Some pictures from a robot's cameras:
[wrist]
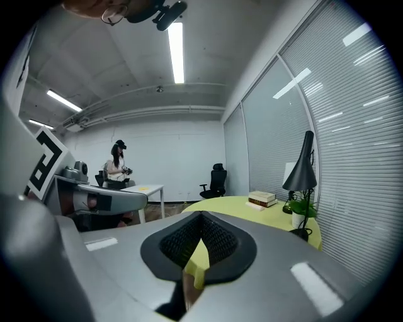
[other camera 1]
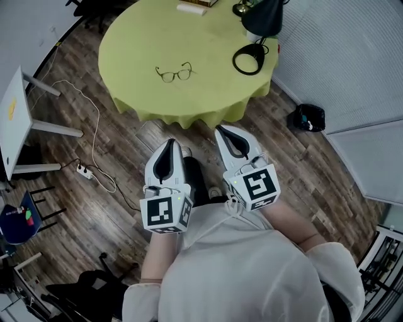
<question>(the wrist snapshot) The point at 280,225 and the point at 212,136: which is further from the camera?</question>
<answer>point at 212,136</answer>
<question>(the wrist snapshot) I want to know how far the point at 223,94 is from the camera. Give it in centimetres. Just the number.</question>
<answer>253</answer>
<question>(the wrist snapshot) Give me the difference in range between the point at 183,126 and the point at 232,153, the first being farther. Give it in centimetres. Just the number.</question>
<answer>60</answer>
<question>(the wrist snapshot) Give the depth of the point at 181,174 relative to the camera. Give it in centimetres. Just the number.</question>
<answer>281</answer>
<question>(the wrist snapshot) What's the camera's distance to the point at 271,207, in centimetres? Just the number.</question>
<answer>68</answer>
